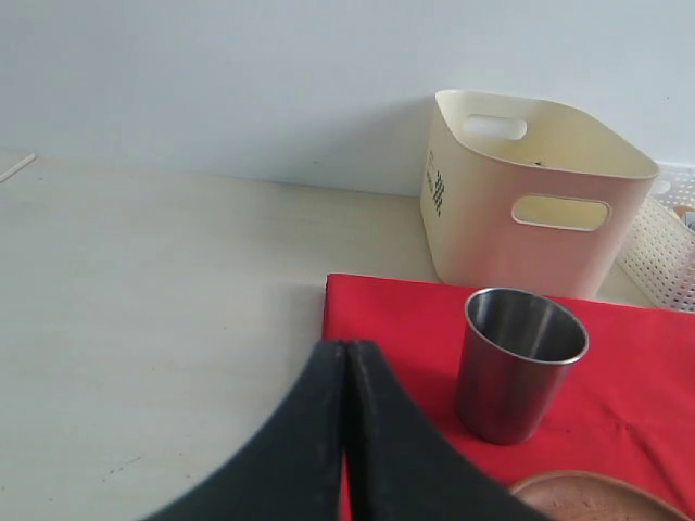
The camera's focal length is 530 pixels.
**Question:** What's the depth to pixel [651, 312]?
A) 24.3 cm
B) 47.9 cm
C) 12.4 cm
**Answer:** B)

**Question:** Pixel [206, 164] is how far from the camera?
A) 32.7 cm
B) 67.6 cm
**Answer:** B)

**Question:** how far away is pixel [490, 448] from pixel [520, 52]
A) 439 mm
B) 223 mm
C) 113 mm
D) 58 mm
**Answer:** A)

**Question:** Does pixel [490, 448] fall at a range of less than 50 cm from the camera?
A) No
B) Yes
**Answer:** B)

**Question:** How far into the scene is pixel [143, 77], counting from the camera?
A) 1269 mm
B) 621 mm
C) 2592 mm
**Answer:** B)

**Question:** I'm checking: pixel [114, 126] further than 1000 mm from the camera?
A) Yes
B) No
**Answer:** B)

